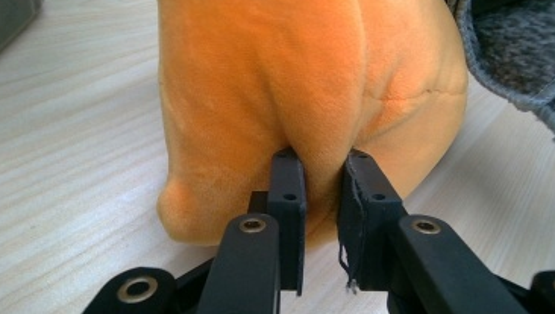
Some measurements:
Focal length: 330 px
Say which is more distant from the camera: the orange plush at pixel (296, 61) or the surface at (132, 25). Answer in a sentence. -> The surface at (132, 25) is further.
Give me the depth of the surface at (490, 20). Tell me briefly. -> Maybe 131 millimetres.
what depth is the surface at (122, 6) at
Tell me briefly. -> Somewhere near 237 millimetres.
